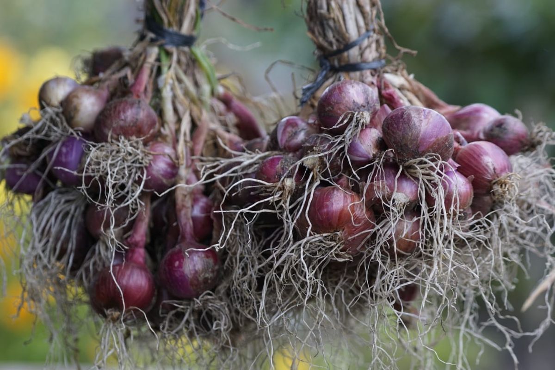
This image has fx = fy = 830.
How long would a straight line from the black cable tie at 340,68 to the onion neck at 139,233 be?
18.6 cm
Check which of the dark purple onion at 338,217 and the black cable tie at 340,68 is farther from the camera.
the black cable tie
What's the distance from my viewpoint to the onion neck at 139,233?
58.7 cm
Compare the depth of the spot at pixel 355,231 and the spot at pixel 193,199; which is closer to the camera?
the spot at pixel 355,231
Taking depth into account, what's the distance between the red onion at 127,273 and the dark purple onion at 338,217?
15.5 cm
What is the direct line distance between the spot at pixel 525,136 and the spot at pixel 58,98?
33.6 cm
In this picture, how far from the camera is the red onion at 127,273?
56.0 cm
